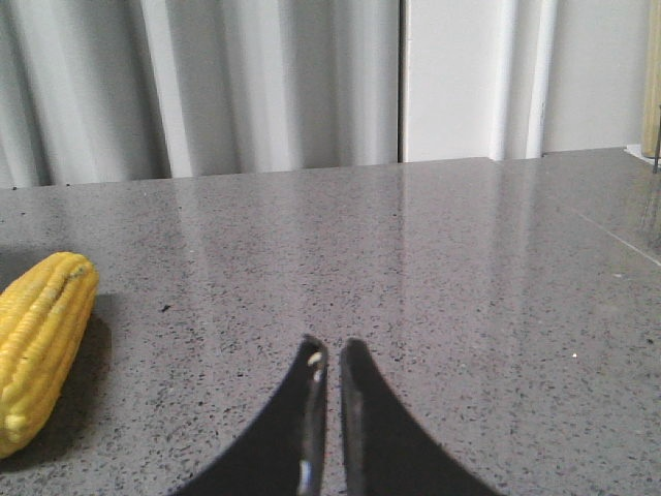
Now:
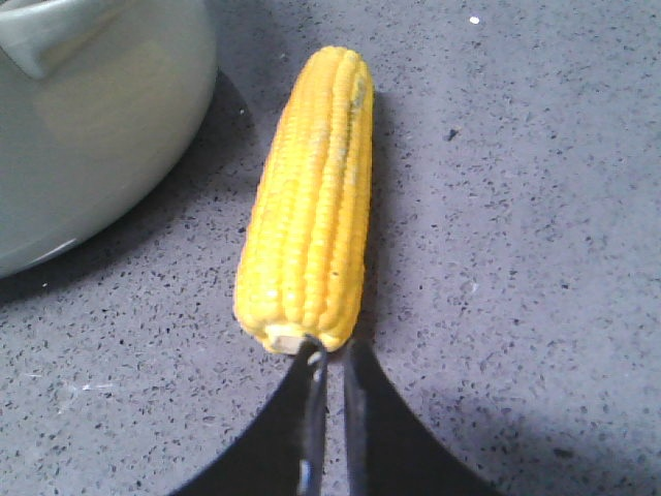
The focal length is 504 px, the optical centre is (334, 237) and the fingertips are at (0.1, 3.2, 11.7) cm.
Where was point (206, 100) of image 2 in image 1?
out of view
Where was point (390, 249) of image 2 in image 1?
[100, 381]
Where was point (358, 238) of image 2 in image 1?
[58, 348]
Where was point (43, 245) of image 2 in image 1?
out of view
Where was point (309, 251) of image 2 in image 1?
[4, 344]
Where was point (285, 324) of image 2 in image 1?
out of view
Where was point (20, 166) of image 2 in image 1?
out of view
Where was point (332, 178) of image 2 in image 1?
[38, 306]
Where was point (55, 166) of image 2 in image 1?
out of view
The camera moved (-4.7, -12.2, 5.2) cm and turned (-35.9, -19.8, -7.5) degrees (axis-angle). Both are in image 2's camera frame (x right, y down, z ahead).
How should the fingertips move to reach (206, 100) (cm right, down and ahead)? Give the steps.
Same point in image 1: out of view, so can't triangulate
Depth by eye ≈ 26.7 cm
Right of the camera = (x - centre x) × depth / focal length = (206 - 334) × 26.7 / 504 = -6.8 cm
Down from the camera = (y - centre y) × depth / focal length = (100 - 237) × 26.7 / 504 = -7.3 cm
From the fingertips = (right, down, depth) - fingertips = (-6.8, -7.3, 26.7) - (0.1, 3.2, 11.7) = (-6.9, -10.5, 15.0) cm
Would the fingertips close on that exact spot? no
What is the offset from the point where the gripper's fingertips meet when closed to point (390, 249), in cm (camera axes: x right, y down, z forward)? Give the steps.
Same point in image 1: (100, 381)
Lens distortion: small
With the camera's turn undone = (100, 381) rotated by (35.9, 19.8, 7.5) degrees = (294, 34)
Disparity in y = 34 - 249 = -215 px
Pixels from centre = 34 - 237 = -203 px
Depth = (focal length × move down - pixels from centre × move ahead) / disparity = (504 × (-12.2) - (-203) × 5.2) / (-215) = (-6148.8 - (-1055.6)) / (-215) = -5093.2 / (-215) = 23.7 cm
Right of the camera = (x - centre x) × depth / focal length = (390 - 334) × 23.7 / 504 = 2.6 cm
Down from the camera = (y - centre y) × depth / focal length = (249 - 237) × 23.7 / 504 = 0.6 cm
From the fingertips = (right, down, depth) - fingertips = (2.6, 0.6, 23.7) - (0.1, 3.2, 11.7) = (2.5, -2.6, 12.0) cm
Would the fingertips close on that exact spot? no
